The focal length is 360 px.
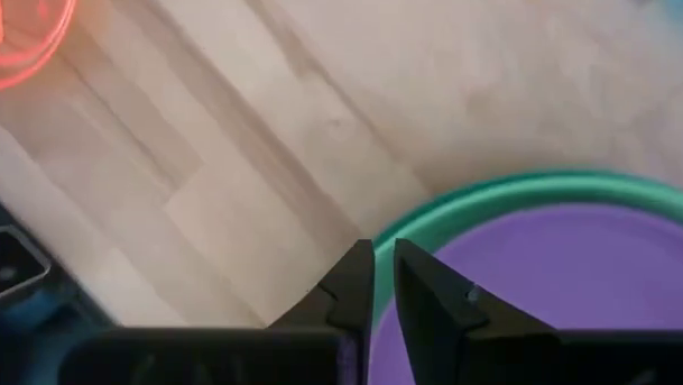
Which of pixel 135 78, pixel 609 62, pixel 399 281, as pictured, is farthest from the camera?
pixel 135 78

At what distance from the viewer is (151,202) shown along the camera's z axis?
0.783ft

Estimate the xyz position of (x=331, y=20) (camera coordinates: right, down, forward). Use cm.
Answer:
(-0.6, -9.5, 20.0)

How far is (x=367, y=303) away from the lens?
0.069m

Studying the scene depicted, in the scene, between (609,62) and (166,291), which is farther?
(166,291)

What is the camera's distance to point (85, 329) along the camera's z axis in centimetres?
26.7

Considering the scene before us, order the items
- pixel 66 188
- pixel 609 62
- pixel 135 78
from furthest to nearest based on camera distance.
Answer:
1. pixel 66 188
2. pixel 135 78
3. pixel 609 62

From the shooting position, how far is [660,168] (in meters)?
0.195

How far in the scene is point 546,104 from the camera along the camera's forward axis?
0.196m

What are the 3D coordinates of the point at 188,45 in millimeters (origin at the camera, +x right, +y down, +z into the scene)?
(-89, -86, 213)

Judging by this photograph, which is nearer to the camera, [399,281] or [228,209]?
[399,281]

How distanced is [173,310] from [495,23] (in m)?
0.272

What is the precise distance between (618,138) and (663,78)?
3.6cm

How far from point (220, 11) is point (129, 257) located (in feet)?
0.565

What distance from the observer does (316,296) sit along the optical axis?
0.070 metres

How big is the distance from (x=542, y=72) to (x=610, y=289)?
4.99 inches

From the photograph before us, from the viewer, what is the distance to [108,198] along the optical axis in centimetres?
24.2

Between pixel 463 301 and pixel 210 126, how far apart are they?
196mm

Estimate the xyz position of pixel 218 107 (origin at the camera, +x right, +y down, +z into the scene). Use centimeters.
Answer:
(-7.4, -5.1, 21.9)

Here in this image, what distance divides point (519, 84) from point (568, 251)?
0.313 feet

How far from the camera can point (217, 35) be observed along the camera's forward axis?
210mm

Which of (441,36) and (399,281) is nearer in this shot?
(399,281)

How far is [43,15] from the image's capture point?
0.721 ft
